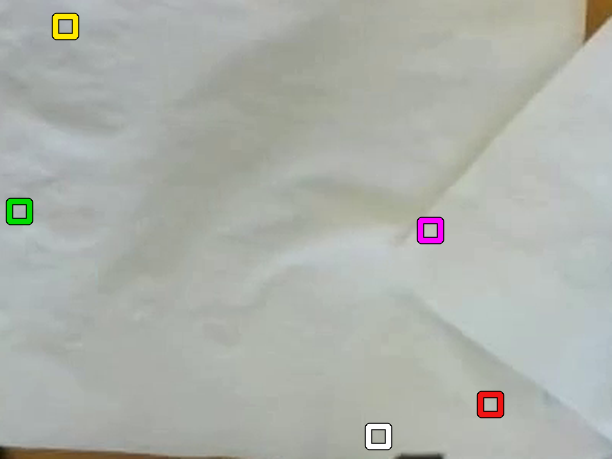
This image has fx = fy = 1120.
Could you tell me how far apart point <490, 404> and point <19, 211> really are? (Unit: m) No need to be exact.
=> 0.14
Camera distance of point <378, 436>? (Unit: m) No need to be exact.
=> 0.33
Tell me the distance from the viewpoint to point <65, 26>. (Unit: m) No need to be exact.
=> 0.31
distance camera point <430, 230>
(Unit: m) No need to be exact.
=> 0.30
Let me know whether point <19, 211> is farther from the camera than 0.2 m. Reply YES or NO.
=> YES
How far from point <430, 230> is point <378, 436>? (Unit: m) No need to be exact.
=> 0.07
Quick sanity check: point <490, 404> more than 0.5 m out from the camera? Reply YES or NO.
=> NO
